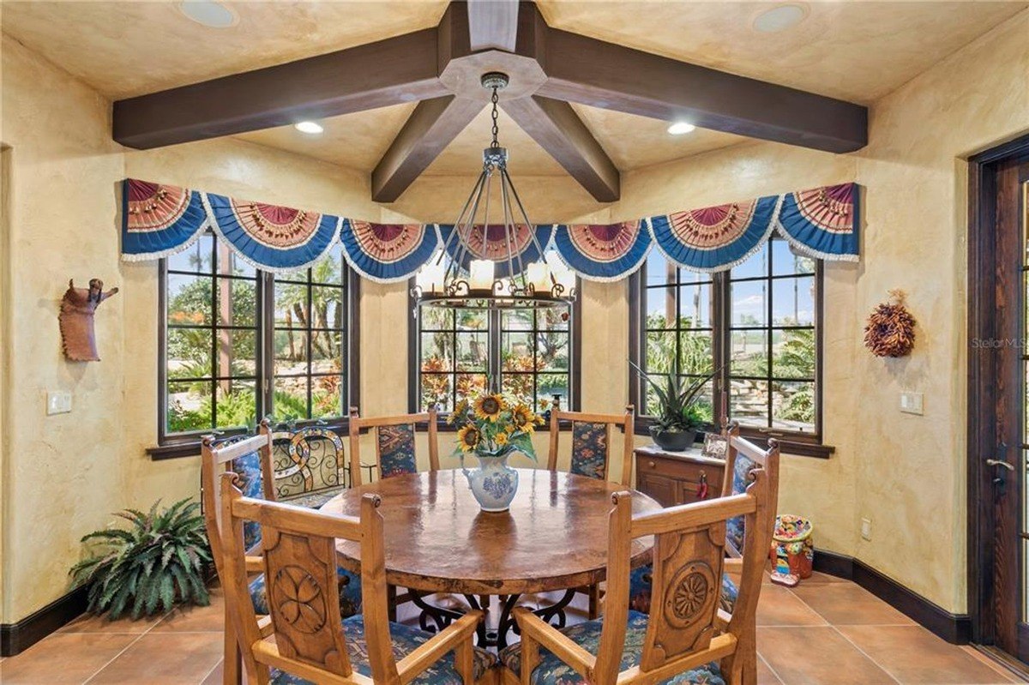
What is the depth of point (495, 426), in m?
2.18
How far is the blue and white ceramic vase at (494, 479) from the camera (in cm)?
221.1
